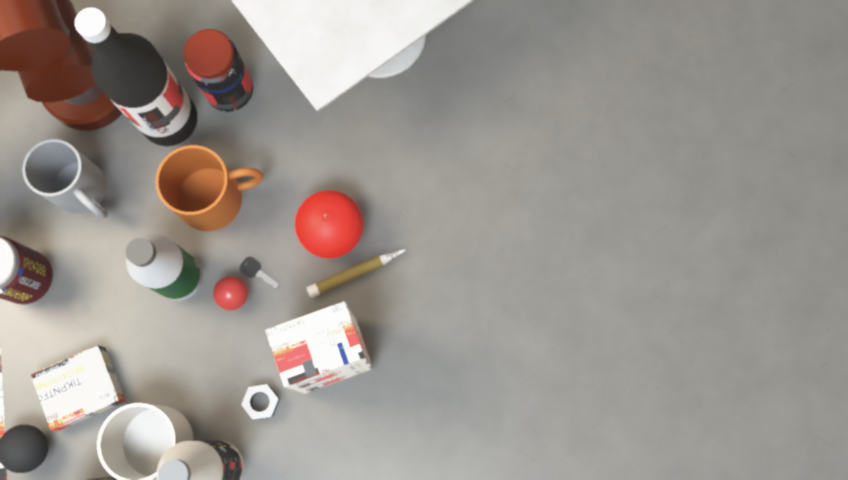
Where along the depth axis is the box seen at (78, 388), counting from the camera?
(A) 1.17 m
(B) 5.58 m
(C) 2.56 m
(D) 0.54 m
A
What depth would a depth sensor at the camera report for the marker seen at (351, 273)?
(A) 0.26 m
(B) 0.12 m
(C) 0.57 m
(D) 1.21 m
D
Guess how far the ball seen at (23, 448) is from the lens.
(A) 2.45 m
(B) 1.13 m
B
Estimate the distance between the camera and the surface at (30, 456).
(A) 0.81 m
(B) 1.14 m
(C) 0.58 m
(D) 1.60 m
B
